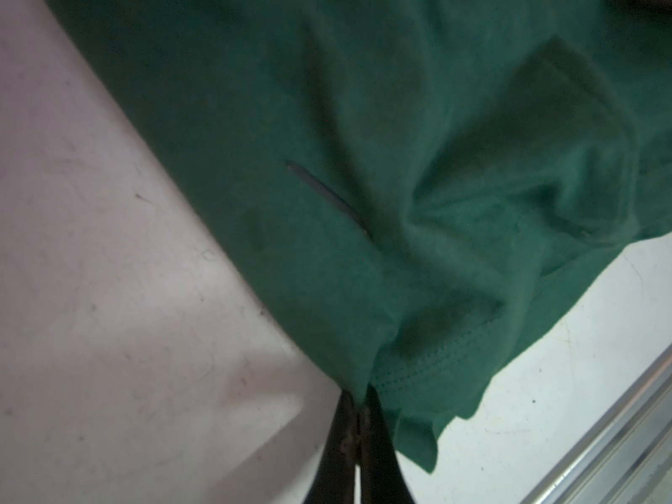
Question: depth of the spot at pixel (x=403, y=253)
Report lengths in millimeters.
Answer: 89

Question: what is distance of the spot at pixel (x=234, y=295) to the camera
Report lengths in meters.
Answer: 0.085

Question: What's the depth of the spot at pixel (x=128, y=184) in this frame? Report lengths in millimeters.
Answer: 74

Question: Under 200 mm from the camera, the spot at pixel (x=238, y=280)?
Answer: Yes

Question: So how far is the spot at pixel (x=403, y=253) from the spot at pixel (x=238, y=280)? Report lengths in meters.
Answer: 0.051

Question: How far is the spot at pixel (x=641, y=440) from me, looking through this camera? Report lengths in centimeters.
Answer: 16.3

